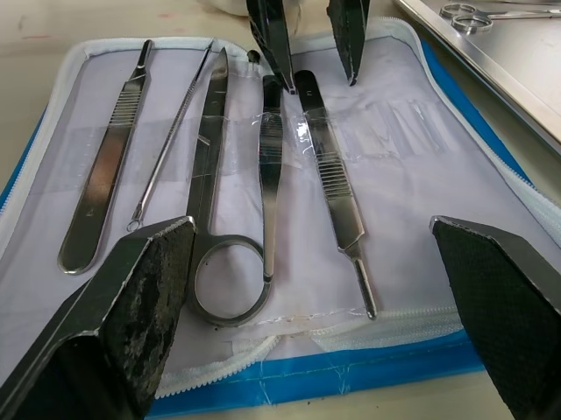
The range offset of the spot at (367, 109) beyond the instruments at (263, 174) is 25 millimeters.
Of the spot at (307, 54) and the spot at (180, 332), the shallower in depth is the spot at (180, 332).
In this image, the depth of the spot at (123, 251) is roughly 69 millimeters.
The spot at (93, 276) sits 64 millimeters from the camera.
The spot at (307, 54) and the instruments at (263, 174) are 93 millimeters apart.
